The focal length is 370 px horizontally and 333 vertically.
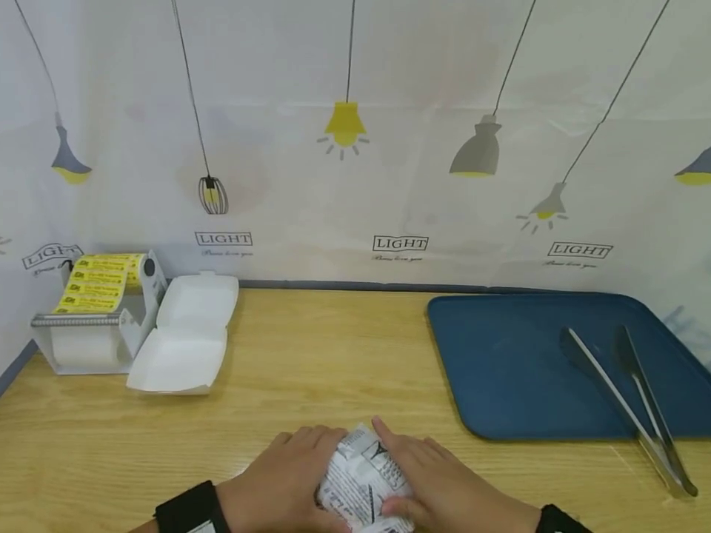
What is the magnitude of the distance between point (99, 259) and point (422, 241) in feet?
1.680

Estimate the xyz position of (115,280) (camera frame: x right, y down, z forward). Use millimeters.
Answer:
(-360, 23, 526)

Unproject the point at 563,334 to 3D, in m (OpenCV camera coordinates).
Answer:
(0.315, 0.116, 0.600)

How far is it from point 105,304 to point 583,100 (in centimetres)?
68.7

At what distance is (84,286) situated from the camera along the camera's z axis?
1.697 feet

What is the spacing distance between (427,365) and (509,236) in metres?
0.265

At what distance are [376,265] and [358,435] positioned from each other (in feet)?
1.029

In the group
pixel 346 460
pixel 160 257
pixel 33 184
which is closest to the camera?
pixel 346 460

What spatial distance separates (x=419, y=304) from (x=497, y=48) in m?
0.422

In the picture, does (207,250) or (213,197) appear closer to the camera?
(213,197)

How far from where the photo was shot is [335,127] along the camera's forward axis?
0.482 meters

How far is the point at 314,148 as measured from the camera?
0.500 meters

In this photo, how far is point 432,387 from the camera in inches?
21.60

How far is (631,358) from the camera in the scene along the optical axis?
1.848ft

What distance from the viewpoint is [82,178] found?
0.479 meters

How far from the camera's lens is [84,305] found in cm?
50.3

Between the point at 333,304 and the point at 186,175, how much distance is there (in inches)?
13.11

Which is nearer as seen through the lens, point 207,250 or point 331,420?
point 331,420

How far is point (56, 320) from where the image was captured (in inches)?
18.80

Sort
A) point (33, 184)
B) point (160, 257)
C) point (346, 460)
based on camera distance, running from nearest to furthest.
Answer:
point (346, 460) → point (33, 184) → point (160, 257)

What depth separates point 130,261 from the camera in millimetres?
540

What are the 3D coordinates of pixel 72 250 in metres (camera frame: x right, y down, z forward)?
(-0.463, -0.030, 0.568)
